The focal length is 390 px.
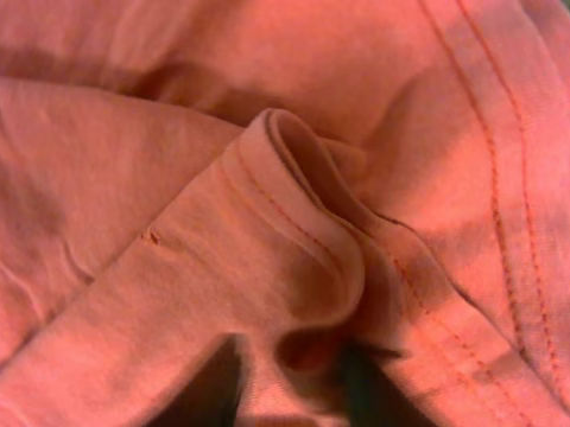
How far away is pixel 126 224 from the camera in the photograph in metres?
0.118

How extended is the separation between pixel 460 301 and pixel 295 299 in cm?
3.9

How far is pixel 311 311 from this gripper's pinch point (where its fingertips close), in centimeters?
1.2

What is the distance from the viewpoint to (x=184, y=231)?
0.108 metres

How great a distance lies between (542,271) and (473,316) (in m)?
0.018

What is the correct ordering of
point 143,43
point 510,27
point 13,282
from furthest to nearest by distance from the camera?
point 13,282, point 143,43, point 510,27

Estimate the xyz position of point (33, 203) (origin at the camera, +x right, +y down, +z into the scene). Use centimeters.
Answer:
(-8.6, -0.3, 13.2)

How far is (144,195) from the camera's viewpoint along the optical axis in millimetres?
114

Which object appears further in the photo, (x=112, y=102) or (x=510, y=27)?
(x=112, y=102)

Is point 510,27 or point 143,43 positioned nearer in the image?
point 510,27

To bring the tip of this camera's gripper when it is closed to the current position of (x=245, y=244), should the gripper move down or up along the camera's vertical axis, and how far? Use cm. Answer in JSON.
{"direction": "up", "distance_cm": 2.7}

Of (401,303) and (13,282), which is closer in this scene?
(401,303)

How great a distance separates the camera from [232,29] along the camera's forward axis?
0.340 ft

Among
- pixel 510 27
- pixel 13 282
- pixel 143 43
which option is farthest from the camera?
pixel 13 282

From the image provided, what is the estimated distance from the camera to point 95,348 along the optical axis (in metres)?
0.132

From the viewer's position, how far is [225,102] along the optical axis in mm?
107

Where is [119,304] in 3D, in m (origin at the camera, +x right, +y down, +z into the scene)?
(-0.053, 0.029, 0.124)

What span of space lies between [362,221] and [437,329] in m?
0.031

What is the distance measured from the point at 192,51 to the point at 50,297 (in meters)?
0.099

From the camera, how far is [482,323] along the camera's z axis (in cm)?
8.9

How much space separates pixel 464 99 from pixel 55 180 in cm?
12.4

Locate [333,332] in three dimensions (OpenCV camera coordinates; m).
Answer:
(0.012, 0.029, 0.094)

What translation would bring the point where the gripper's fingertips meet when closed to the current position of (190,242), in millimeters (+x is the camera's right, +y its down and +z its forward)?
(-27, -27, 13)

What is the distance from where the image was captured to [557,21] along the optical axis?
81 millimetres

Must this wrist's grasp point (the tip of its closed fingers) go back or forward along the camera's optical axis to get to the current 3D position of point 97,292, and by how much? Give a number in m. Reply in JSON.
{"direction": "forward", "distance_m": 0.032}

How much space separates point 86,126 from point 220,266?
0.199ft

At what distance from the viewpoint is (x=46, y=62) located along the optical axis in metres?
0.126
